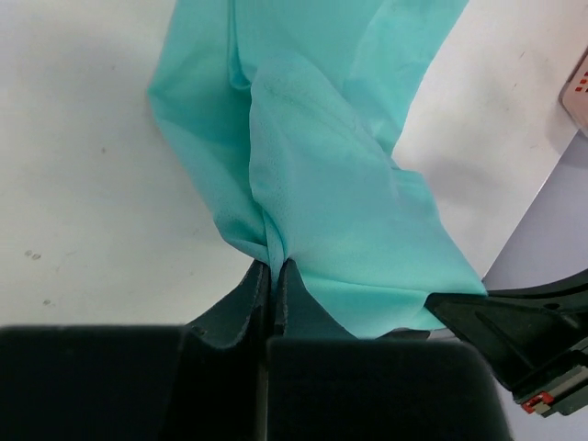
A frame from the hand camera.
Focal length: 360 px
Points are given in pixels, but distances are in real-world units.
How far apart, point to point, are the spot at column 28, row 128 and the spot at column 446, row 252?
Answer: 0.275 m
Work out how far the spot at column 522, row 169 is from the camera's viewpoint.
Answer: 0.558 m
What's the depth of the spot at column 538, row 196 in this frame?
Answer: 0.701 m
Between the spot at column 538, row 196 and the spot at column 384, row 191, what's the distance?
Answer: 0.631 m
